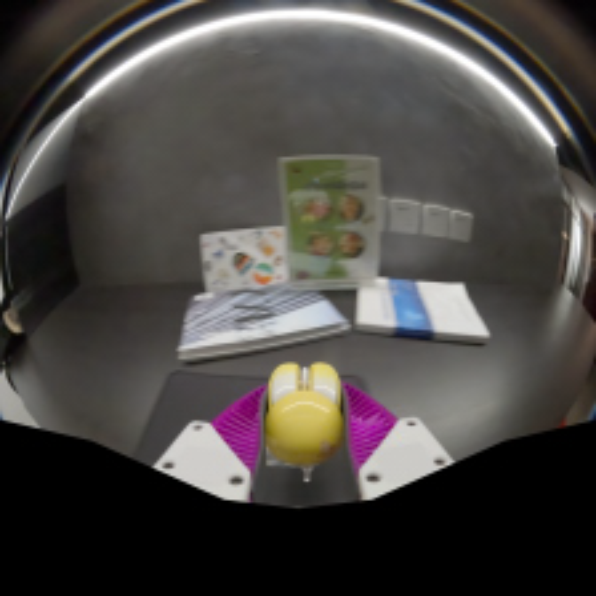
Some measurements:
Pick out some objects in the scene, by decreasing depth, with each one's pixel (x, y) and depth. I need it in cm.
1. white patterned card: [251, 259], 57.1 cm
2. white wall socket: [384, 224], 56.1 cm
3. white wall socket: [403, 214], 54.4 cm
4. white wall socket: [435, 216], 54.0 cm
5. white wall socket: [461, 222], 53.9 cm
6. white blue book: [384, 307], 46.2 cm
7. striped white book: [270, 317], 45.4 cm
8. black mouse pad: [184, 397], 28.0 cm

